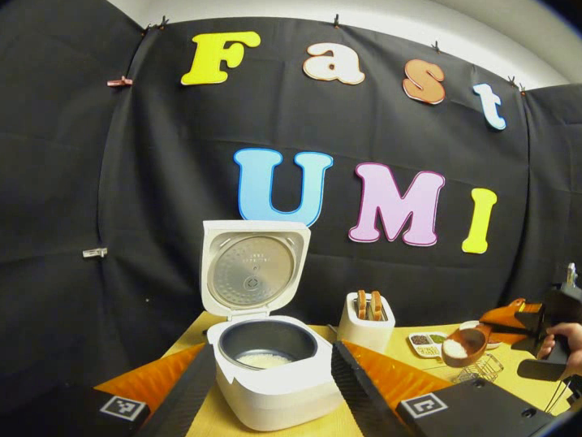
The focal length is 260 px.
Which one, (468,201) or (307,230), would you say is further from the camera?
(468,201)

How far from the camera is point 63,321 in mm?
541

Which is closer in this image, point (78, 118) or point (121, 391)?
point (121, 391)

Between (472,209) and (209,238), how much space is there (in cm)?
101.5

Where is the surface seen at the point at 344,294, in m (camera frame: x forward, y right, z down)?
(0.902, 0.201, 0.313)

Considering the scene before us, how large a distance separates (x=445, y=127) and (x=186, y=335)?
1281 millimetres

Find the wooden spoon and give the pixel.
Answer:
(467, 341)

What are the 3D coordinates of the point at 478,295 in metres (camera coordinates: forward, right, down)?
(0.938, 0.895, 0.389)

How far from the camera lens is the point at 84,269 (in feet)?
2.219

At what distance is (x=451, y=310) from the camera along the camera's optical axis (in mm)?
933

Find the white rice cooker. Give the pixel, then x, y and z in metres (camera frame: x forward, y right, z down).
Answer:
[282, 407], at (0.294, -0.003, 0.322)

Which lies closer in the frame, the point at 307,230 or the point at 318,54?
the point at 307,230

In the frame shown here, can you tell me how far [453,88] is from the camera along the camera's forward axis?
33.57 inches

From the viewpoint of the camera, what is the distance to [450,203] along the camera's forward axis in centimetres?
89.2

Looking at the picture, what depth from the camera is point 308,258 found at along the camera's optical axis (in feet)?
2.913

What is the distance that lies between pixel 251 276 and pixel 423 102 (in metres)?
0.978

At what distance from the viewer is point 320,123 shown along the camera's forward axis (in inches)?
33.80

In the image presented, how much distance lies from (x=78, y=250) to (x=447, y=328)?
4.507 ft

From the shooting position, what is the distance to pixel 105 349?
2.320ft
